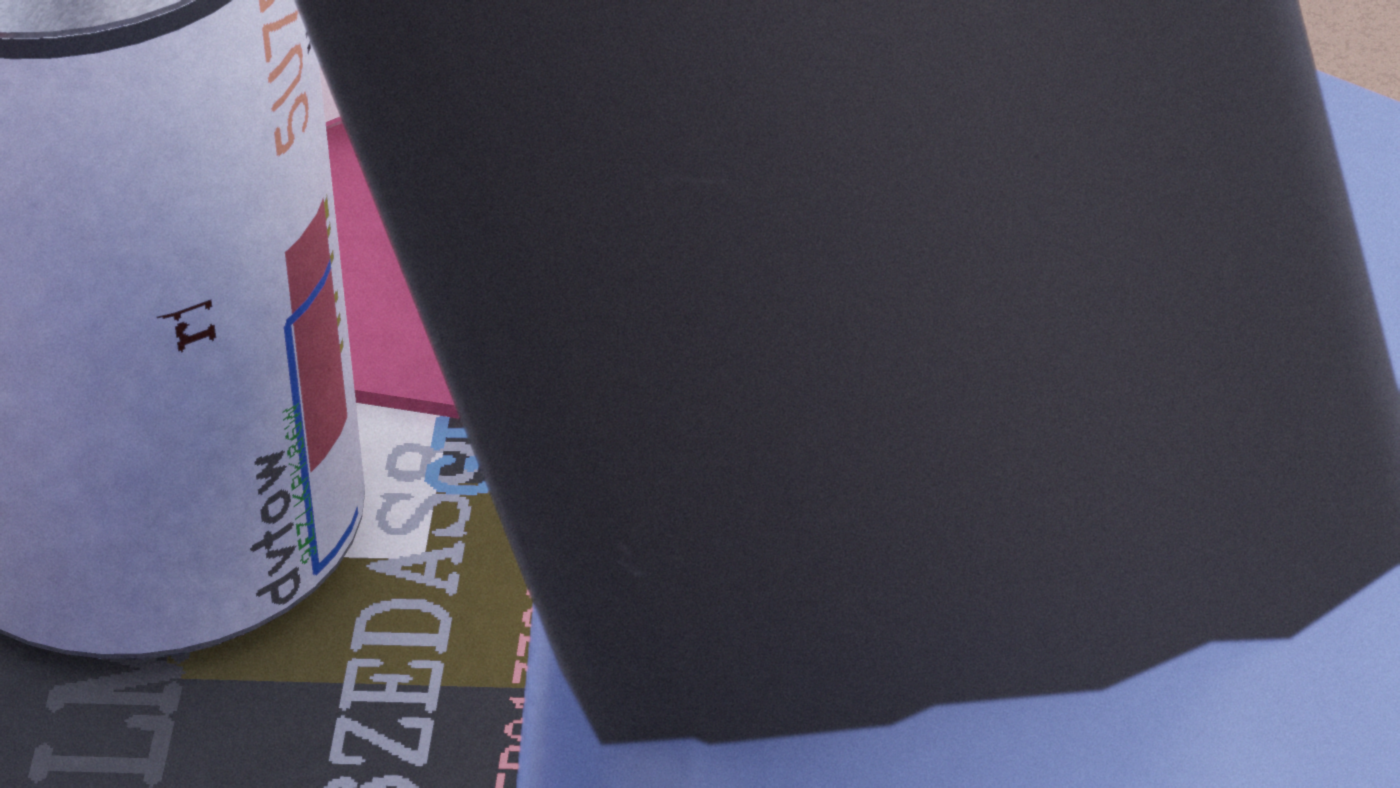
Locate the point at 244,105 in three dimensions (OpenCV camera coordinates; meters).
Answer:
(-0.062, -0.039, 0.784)

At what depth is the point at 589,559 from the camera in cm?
47.4

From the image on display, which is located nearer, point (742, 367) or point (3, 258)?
point (742, 367)

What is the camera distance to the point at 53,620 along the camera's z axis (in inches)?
32.78

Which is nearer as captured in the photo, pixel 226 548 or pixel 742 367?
pixel 742 367

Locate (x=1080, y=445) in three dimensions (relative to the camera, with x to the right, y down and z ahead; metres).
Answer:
(0.030, 0.004, 0.457)

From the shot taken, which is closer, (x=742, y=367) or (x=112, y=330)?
(x=742, y=367)

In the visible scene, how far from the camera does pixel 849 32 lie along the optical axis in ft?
1.402

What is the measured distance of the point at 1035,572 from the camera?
0.462 m

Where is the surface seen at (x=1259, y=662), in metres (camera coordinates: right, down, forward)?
(0.046, 0.022, 0.475)

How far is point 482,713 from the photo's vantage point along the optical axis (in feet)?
2.720

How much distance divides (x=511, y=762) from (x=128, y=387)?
7.8cm

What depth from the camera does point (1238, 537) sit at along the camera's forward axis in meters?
0.471

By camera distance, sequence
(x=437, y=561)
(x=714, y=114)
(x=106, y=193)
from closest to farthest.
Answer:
1. (x=714, y=114)
2. (x=106, y=193)
3. (x=437, y=561)

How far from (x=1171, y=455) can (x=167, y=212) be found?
1.124ft

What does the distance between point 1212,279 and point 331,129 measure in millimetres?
486

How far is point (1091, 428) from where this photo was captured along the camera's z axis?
45.6 centimetres

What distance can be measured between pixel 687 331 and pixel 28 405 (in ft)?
1.217

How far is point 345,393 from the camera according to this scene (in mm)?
838

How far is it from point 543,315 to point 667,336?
1.1 centimetres

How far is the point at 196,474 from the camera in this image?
0.815 m

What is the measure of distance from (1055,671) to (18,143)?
0.333 meters

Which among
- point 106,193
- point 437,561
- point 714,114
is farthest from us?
point 437,561
